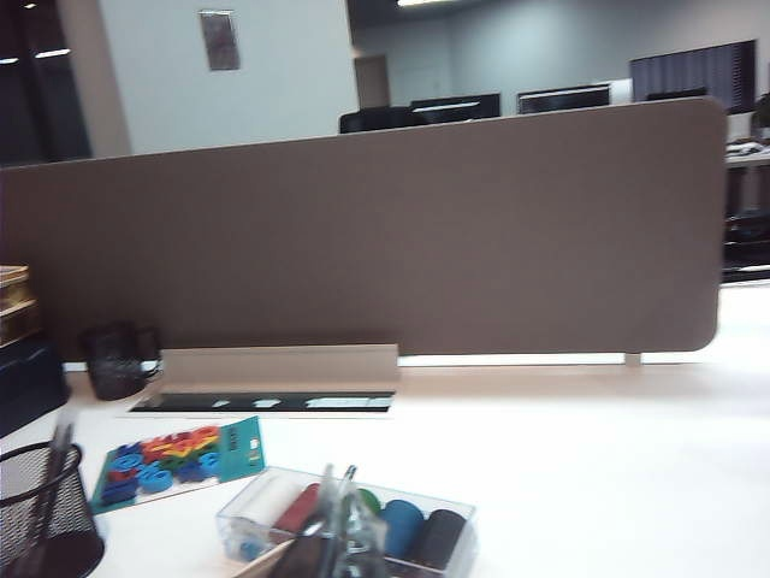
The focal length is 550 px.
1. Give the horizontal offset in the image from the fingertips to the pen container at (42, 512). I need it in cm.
Probably 27.0 cm left.
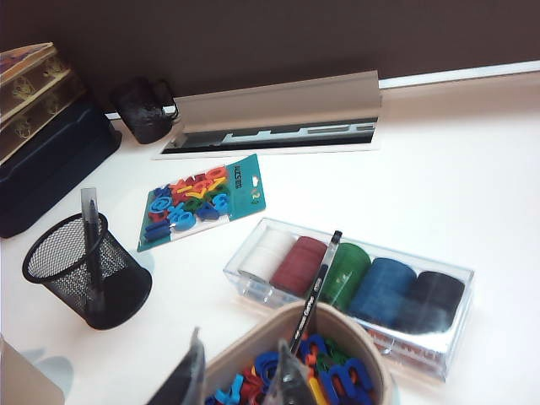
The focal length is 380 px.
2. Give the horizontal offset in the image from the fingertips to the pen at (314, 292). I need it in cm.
Probably 3.6 cm right.
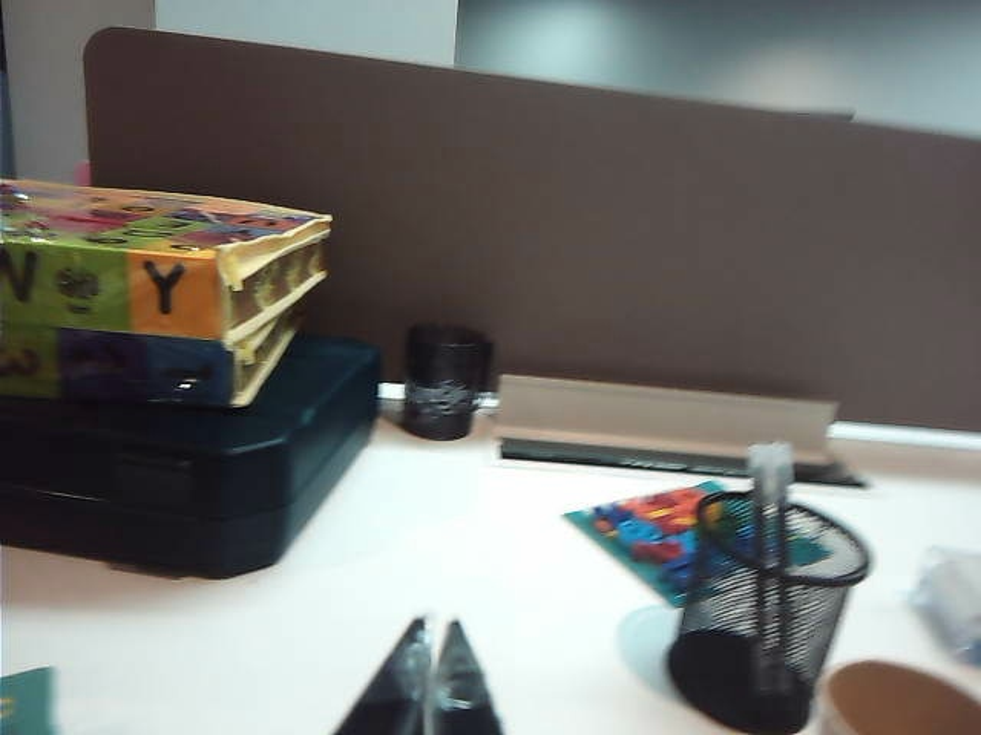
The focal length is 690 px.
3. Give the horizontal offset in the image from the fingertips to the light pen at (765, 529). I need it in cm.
Probably 15.6 cm right.
